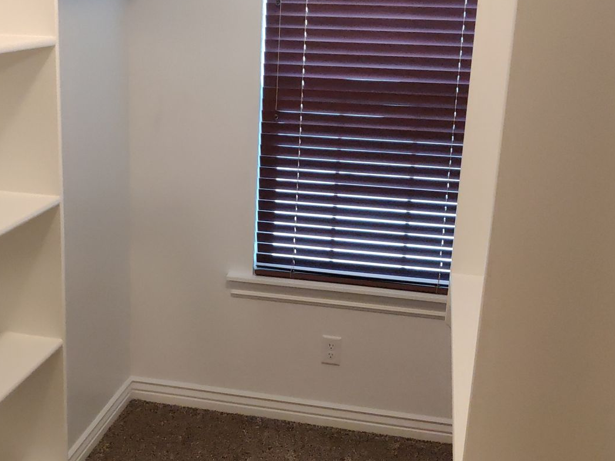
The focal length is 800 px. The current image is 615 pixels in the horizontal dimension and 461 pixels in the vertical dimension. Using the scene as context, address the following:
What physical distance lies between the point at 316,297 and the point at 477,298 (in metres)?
0.95

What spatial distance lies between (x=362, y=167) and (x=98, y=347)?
46.1 inches

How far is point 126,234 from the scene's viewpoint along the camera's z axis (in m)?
3.07

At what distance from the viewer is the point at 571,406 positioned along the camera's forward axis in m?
1.18

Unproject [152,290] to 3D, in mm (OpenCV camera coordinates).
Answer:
(-622, 241, 3161)

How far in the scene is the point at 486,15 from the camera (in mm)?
2244

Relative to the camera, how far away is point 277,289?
122 inches

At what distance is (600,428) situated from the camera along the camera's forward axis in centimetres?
118

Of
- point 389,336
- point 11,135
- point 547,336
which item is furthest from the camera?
point 389,336

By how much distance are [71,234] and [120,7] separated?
2.82 feet

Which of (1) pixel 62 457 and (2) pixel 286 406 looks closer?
(1) pixel 62 457

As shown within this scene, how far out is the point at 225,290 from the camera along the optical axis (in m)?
3.12

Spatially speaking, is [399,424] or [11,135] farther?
[399,424]

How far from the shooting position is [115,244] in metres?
2.95

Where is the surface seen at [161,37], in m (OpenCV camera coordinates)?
(-0.53, -0.71, 2.89)

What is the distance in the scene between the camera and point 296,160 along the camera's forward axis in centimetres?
296

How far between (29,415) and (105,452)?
37.8 inches

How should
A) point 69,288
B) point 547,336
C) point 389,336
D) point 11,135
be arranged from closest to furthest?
point 547,336, point 11,135, point 69,288, point 389,336

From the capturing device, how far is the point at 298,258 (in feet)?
10.1

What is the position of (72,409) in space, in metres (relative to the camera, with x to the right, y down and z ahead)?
(-0.81, 0.62, 2.70)

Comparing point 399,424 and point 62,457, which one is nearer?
point 62,457

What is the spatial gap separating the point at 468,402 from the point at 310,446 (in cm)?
162

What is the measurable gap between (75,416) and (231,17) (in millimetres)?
1516
